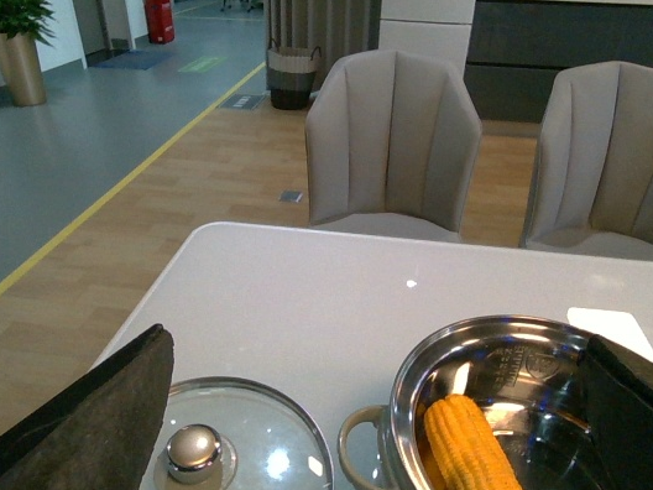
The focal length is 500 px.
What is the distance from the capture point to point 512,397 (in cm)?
44.2

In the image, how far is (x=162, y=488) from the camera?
0.400 metres

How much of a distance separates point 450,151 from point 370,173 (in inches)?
9.89

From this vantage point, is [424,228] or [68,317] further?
[68,317]

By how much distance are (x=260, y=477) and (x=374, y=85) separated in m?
1.155

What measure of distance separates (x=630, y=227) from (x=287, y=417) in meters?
1.323

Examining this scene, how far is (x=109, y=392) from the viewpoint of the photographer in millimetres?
77

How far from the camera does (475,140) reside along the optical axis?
1.288 meters

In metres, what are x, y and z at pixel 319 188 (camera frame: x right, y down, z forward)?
(-0.019, -0.162, 1.427)

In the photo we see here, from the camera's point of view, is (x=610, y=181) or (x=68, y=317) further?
(x=68, y=317)

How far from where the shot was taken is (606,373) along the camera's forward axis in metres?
0.090

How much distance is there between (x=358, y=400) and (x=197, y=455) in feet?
0.653

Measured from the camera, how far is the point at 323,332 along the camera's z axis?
2.095ft

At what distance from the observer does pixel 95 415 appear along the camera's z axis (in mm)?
73

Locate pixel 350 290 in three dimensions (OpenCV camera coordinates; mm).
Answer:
(35, 65, 715)

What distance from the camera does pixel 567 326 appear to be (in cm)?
43.5

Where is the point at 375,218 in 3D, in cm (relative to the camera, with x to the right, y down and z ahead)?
(14.9, -8.1, 150.1)

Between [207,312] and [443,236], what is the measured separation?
0.898 m

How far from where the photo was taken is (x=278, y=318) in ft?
2.163

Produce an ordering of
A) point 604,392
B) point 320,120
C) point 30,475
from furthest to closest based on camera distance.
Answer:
point 320,120
point 604,392
point 30,475

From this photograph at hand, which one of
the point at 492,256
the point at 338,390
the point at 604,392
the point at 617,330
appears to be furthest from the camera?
the point at 492,256

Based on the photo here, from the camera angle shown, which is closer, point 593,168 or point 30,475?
point 30,475

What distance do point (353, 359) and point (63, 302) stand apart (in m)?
1.673
